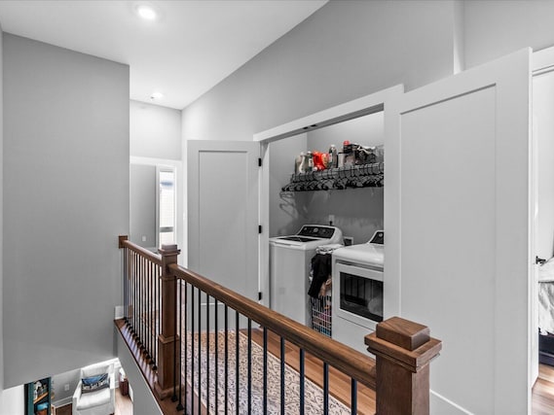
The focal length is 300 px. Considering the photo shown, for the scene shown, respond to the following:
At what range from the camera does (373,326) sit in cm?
230

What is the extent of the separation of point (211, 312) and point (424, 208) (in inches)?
98.0

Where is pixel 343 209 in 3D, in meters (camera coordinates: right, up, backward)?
(0.82, -0.02, -3.75)

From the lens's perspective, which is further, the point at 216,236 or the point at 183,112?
the point at 183,112

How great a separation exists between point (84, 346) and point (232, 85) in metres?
3.30

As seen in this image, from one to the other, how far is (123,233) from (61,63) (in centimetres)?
182

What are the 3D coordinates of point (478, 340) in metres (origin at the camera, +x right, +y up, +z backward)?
(0.96, -0.63, -1.43)

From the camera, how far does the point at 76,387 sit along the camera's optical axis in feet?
25.7

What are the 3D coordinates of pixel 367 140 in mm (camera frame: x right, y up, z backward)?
(1075, 799, -3576)

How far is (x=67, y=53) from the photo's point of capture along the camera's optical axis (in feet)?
9.99

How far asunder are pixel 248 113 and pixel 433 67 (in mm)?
2064

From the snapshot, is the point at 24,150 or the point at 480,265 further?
the point at 24,150

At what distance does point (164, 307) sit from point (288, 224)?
2.30 m

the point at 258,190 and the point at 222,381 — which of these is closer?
the point at 222,381

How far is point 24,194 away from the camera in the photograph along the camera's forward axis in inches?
111

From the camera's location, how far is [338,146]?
3.92 m

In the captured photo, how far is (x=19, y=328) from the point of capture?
9.27 feet

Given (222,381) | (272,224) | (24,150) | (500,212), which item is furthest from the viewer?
(272,224)

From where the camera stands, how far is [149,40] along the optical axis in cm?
288

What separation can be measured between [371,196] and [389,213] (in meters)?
1.63

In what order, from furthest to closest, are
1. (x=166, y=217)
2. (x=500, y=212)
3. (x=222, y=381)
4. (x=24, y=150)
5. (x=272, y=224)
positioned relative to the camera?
(x=166, y=217) > (x=272, y=224) > (x=24, y=150) > (x=222, y=381) > (x=500, y=212)

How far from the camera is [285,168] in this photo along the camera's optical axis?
13.4 feet

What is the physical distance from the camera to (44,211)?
115 inches
